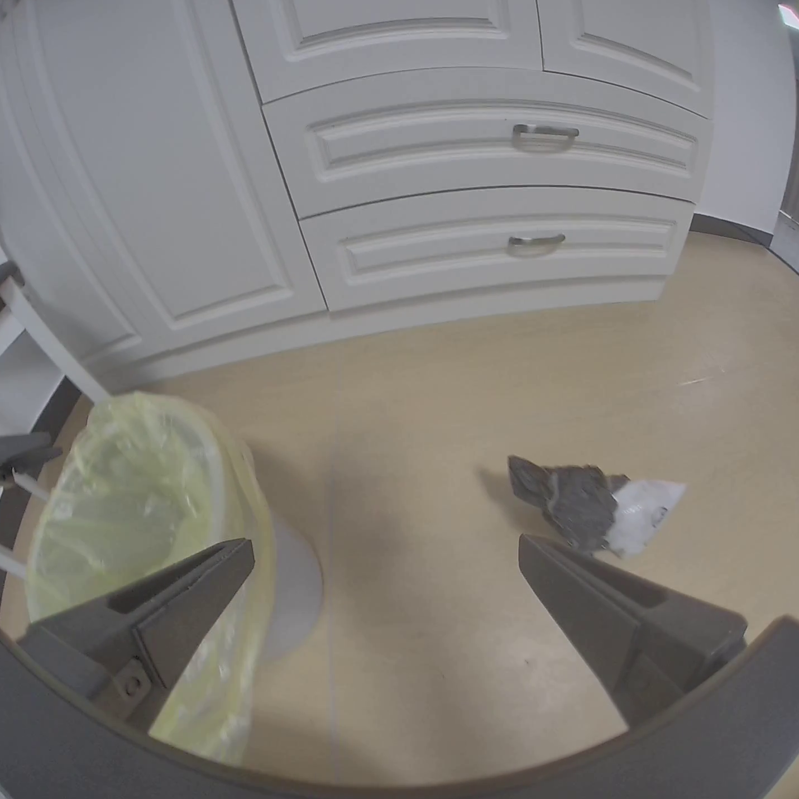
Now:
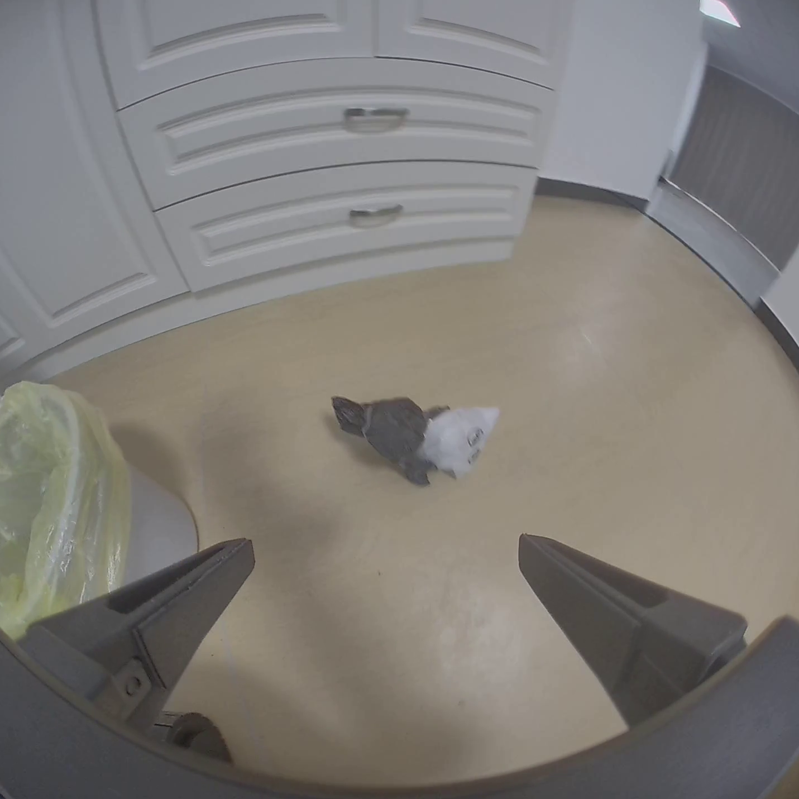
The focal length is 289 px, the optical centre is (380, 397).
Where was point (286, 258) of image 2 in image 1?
[435, 284]
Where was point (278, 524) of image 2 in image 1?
[416, 589]
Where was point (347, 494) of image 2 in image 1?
[501, 566]
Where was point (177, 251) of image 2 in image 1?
[320, 266]
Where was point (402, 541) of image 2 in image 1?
[557, 628]
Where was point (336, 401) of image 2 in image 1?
[514, 461]
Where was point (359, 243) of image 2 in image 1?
[515, 273]
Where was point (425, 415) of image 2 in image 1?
[609, 486]
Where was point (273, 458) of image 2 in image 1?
[417, 510]
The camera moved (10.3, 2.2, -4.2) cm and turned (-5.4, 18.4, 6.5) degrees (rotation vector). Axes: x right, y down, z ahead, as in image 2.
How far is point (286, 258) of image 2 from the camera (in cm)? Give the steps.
Same point in image 1: (435, 284)
Lens distortion: too large to triangulate
Depth by eye ~ 53.3 cm
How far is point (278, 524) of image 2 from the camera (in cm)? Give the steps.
Same point in image 1: (416, 589)
Lens distortion: too large to triangulate
Depth by eye ~ 35.7 cm
